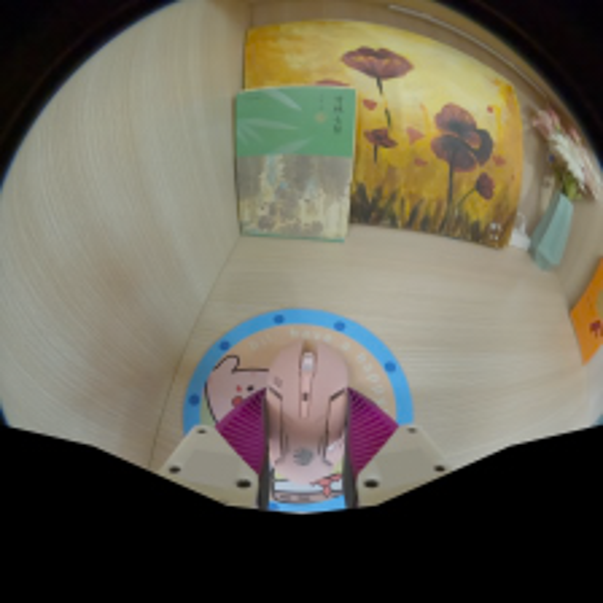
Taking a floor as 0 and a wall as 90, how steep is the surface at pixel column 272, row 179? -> ~77°
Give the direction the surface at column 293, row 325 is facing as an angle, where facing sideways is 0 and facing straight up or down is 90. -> ~90°
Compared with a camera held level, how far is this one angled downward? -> ~50°
